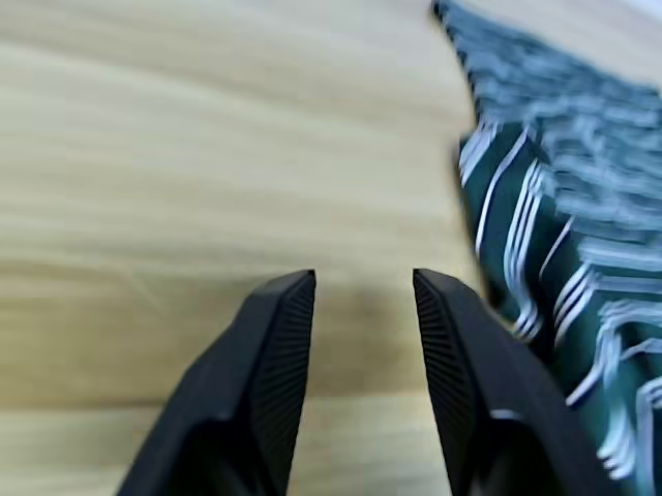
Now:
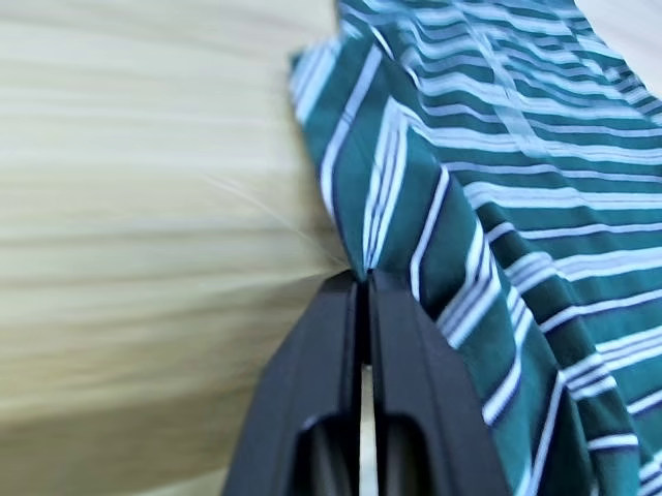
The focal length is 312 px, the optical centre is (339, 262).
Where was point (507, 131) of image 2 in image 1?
[605, 205]
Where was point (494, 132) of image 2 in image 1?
[594, 205]
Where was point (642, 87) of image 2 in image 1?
out of view
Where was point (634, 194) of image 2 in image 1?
out of view
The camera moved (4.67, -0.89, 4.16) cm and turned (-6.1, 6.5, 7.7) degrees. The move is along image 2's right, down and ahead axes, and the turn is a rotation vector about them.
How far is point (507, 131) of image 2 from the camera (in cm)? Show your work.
In image 1: (605, 205)
Lens distortion: small
Corrected for the turn = (605, 205) rotated by (6.1, -6.5, -7.7) degrees = (545, 145)
Shift in x = 545 - 507 = 38 px
Pixels from centre = 545 - 339 = 206 px
Depth = (focal length * move right - pixels from centre * move ahead) / shift = (312 * 4.67 - 206 * 4.16) / 38 = (1457.04 - 856.96) / 38 = 600.08 / 38 = 15.8 cm
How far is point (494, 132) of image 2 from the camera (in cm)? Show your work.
In image 1: (594, 205)
Lens distortion: small
Corrected for the turn = (594, 205) rotated by (6.1, -6.5, -7.7) degrees = (535, 146)
Shift in x = 535 - 494 = 41 px
Pixels from centre = 535 - 339 = 196 px
Depth = (focal length * move right - pixels from centre * move ahead) / shift = (312 * 4.67 - 196 * 4.16) / 41 = (1457.04 - 815.36) / 41 = 641.68 / 41 = 15.7 cm
